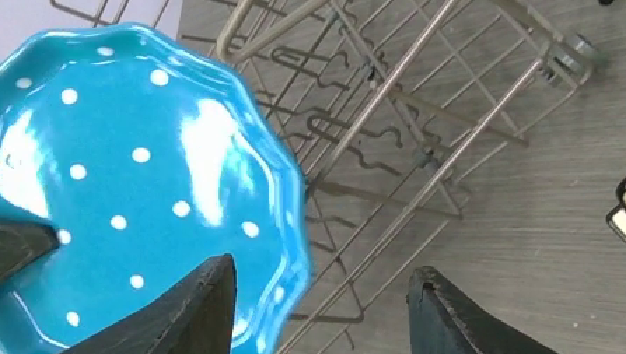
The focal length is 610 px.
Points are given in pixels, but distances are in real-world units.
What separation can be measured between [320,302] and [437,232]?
0.14 metres

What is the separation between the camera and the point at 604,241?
34.7cm

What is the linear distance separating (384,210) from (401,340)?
106 mm

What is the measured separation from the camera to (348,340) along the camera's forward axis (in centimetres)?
49.7

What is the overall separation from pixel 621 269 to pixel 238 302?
21.5 centimetres

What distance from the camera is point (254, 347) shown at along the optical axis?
29.8 centimetres

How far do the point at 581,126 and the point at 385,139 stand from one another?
174 mm

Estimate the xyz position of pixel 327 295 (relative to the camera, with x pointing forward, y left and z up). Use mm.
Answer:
(529, -13, -105)

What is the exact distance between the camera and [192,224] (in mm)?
310

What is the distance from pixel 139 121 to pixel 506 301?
0.25 metres

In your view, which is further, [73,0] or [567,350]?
[73,0]

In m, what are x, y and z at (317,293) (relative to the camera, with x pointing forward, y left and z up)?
(0.539, -0.004, -0.104)

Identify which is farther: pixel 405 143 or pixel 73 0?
pixel 73 0

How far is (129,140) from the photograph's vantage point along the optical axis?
310mm

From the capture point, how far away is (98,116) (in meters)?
0.31

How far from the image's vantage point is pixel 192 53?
0.28 m

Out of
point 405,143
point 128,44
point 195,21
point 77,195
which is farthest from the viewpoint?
point 195,21

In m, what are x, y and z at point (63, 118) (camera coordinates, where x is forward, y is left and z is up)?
(0.313, 0.126, 0.030)

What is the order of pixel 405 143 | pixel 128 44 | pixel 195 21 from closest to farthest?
pixel 128 44, pixel 405 143, pixel 195 21

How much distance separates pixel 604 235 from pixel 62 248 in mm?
305

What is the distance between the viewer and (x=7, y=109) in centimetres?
31.4

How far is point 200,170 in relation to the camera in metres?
0.30
